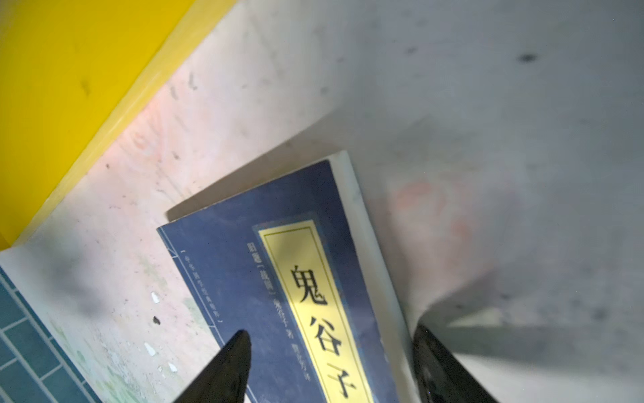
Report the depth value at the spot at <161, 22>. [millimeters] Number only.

84

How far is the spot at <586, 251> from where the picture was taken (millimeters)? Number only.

61

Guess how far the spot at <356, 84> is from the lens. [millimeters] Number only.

72

